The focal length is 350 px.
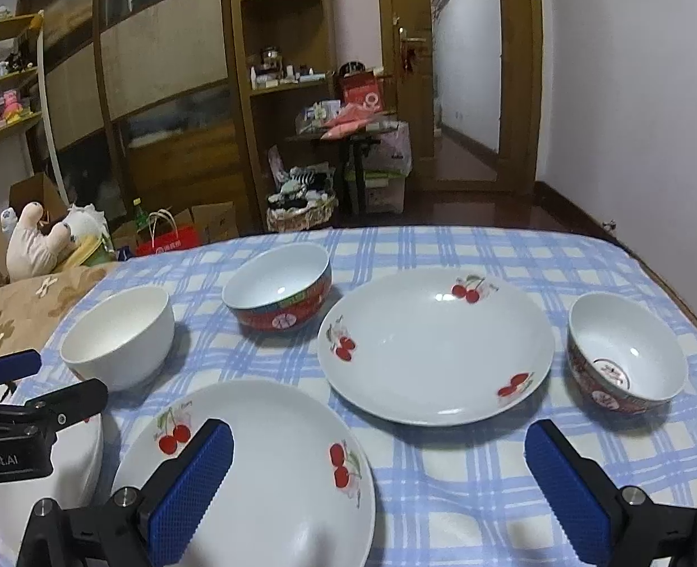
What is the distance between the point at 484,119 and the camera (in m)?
1.761

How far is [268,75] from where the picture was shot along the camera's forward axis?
1.230 m

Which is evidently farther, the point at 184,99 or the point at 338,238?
the point at 184,99

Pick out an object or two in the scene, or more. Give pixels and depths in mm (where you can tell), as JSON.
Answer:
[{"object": "small red-patterned bowl", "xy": [628, 360], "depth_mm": 216}, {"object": "red-sided bowl", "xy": [280, 292]}, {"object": "plain white bowl", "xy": [118, 337]}]

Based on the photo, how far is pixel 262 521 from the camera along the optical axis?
170 millimetres

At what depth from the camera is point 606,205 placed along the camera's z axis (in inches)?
49.09

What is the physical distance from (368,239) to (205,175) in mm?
1261

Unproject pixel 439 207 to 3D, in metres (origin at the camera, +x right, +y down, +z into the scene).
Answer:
(0.482, -0.412, 1.784)

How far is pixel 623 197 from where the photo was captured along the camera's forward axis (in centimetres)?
110.8

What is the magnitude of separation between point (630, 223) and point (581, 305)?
1335mm

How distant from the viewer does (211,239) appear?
121.3 cm

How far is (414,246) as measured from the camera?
0.433 meters

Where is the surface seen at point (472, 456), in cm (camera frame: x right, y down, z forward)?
(7.9, 11.1, 19.3)

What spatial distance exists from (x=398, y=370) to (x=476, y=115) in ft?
6.413

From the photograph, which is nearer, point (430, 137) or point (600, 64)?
point (600, 64)

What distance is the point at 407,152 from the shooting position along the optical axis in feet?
4.964

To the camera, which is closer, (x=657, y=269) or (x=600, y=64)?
(x=657, y=269)

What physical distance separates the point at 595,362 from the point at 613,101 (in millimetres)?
1526
